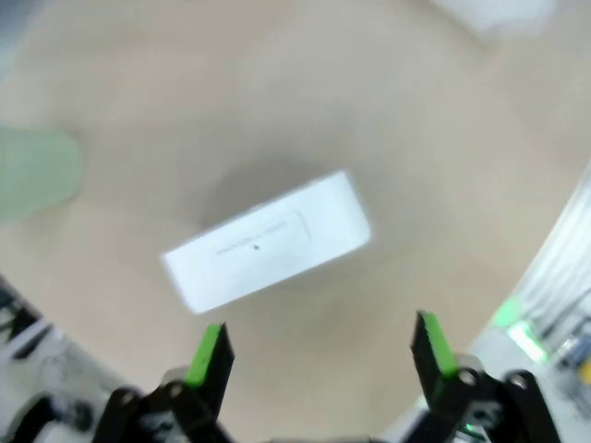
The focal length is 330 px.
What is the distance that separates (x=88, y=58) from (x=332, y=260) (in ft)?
0.85

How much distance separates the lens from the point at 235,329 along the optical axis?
11.29 inches

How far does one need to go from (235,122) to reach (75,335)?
0.928ft

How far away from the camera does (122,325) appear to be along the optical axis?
28.8cm

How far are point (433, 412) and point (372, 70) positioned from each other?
21.4 centimetres

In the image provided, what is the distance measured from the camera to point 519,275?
0.27 m

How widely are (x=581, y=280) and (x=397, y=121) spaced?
1.530ft

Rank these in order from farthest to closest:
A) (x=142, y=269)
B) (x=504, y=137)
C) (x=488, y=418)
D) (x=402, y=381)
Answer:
(x=402, y=381), (x=142, y=269), (x=504, y=137), (x=488, y=418)

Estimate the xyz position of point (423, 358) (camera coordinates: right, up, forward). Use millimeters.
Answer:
(52, -55, 124)

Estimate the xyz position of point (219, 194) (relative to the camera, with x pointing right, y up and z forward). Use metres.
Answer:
(-0.058, 0.024, 0.246)

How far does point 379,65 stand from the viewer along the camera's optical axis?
0.708 feet

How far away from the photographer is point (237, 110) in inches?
8.92

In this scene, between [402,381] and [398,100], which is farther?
[402,381]

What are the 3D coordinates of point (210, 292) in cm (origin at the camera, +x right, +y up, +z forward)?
(-5.3, -4.0, 19.7)

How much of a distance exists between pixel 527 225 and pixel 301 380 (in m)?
0.26

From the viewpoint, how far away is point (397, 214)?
0.826 feet

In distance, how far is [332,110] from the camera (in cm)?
22.7

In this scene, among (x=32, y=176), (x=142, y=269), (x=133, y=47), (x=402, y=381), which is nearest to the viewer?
(x=32, y=176)

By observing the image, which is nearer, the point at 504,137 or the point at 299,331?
the point at 504,137

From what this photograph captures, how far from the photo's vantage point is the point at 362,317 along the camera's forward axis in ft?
0.93

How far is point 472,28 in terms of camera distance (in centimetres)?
20.2

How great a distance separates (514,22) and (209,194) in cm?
29.0
